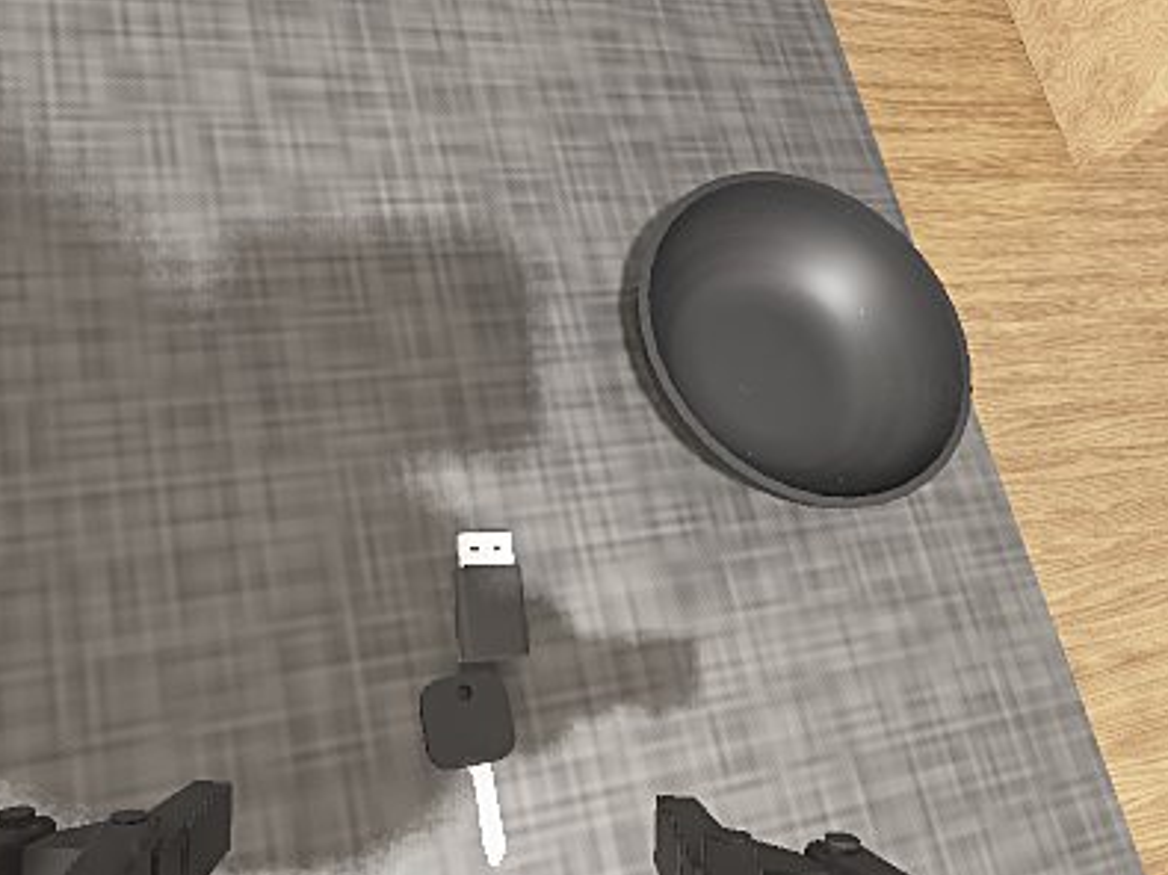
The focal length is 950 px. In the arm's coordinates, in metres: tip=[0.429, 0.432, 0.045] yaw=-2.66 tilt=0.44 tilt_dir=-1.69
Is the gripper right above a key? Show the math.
Key: pixel (471, 740)
Spot straight below the gripper: (375, 826)
Offset right in the image ≈ 0.021 m
Offset up in the image ≈ 0.021 m
Image right, in the arm's axes = (cos(yaw), sin(yaw)) = (cos(-2.66), sin(-2.66)) = (-0.886, -0.463)
Image up, in the arm's axes = (-sin(yaw), cos(yaw)) = (0.463, -0.886)
Move = offset right × image right + offset up × image up = 0.021 × (-0.886, -0.463) + 0.021 × (0.463, -0.886) = (-0.009, -0.028) m
New position = tip + move = (0.429, 0.432) + (-0.009, -0.028) = (0.420, 0.404) m
Length of the move = √((-0.009)² + (-0.028)²) = 0.029 m
Lined up (within 0.02 m)? 0.029 ≥ 0.02, so no
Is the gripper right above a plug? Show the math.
Plug: pixel (489, 598)
Spot straight below the gripper: (375, 826)
Offset right in the image ≈ 0.022 m
Offset up in the image ≈ 0.056 m
Image right, in the arm's axes = (cos(yaw), sin(yaw)) = (cos(-2.66), sin(-2.66)) = (-0.886, -0.463)
Image up, in the arm's axes = (-sin(yaw), cos(yaw)) = (0.463, -0.886)
Move = offset right × image right + offset up × image up = 0.022 × (-0.886, -0.463) + 0.056 × (0.463, -0.886) = (0.006, -0.060) m
New position = tip + move = (0.429, 0.432) + (0.006, -0.060) = (0.435, 0.372) m
Length of the move = √(0.006² + (-0.060)²) = 0.060 m
Lined up (within 0.02 m)? 0.060 ≥ 0.02, so no
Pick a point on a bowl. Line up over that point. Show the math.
Bowl: pixel (802, 341)
Spot straight below the gripper: (375, 826)
Offset right in the image ≈ 0.123 m
Offset up in the image ≈ 0.151 m
Image right, in the arm's axes = (cos(yaw), sin(yaw)) = (cos(-2.66), sin(-2.66)) = (-0.886, -0.463)
Image up, in the arm's axes = (-sin(yaw), cos(yaw)) = (0.463, -0.886)
Move = offset right × image right + offset up × image up = 0.123 × (-0.886, -0.463) + 0.151 × (0.463, -0.886) = (-0.039, -0.191) m
New position = tip + move = (0.429, 0.432) + (-0.039, -0.191) = (0.390, 0.241) m
Length of the move = √((-0.039)² + (-0.191)²) = 0.195 m
Lined up already (within 0.02 m)? 0.195 ≥ 0.02, so no
